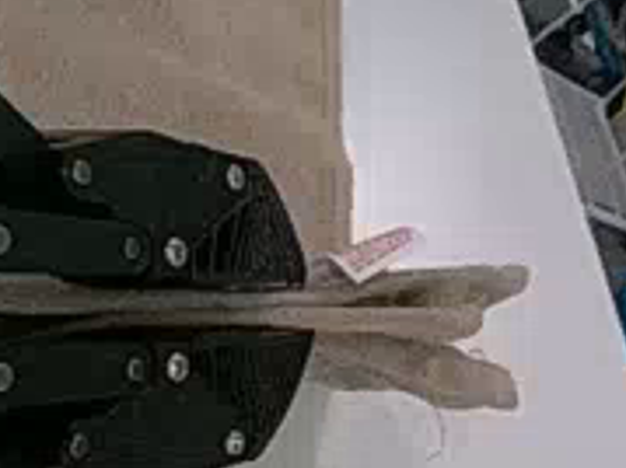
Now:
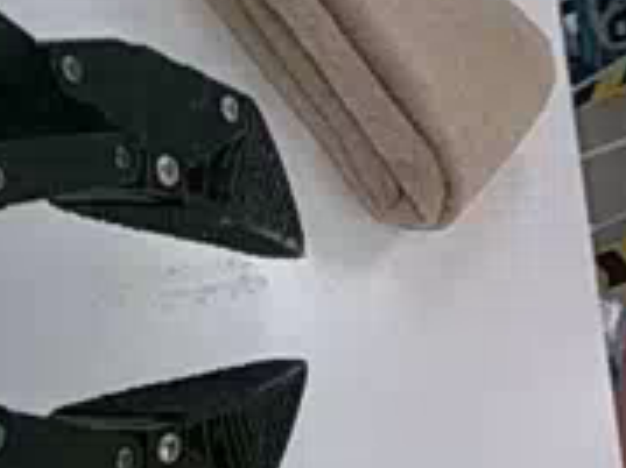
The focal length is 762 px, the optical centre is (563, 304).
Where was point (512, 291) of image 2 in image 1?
[470, 224]
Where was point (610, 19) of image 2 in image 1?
[625, 25]
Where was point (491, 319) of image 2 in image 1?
[445, 251]
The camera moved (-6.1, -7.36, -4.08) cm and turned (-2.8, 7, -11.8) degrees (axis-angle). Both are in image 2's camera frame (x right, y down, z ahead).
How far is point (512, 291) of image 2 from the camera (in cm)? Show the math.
In image 1: (470, 224)
Lens distortion: small
With the camera's turn undone = (470, 224) rotated by (2.8, -7, 11.8) degrees = (396, 157)
Shift in y = 157 - 291 = -134 px
Pixels from centre = 157 - 304 = -147 px
Depth = (focal length × move down - pixels from centre × move ahead) / shift = (762 × (-7.36) - (-147) × (-4.08)) / (-134) = (-5608.32 - 599.76) / (-134) = -6208.08 / (-134) = 46.3 cm
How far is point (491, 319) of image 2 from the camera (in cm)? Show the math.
In image 1: (445, 251)
Lens distortion: small
With the camera's turn undone = (445, 251) rotated by (2.8, -7, 11.8) degrees = (365, 178)
Shift in y = 178 - 319 = -141 px
Pixels from centre = 178 - 304 = -126 px
Depth = (focal length × move down - pixels from centre × move ahead) / shift = (762 × (-7.36) - (-126) × (-4.08)) / (-141) = (-5608.32 - 514.08) / (-141) = -6122.4 / (-141) = 43.4 cm
